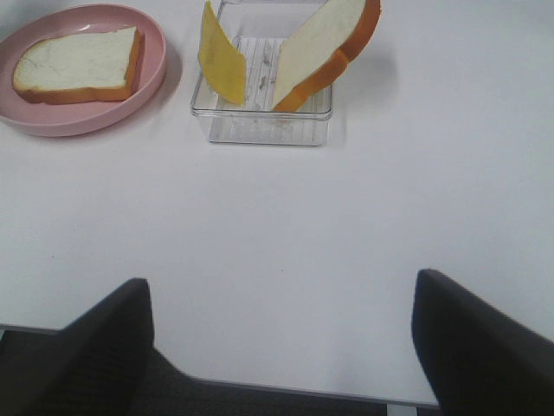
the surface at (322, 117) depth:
383 mm.
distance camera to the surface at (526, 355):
76 mm.
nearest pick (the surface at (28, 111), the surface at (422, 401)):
The surface at (422, 401).
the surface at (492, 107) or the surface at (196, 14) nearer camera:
The surface at (492, 107).
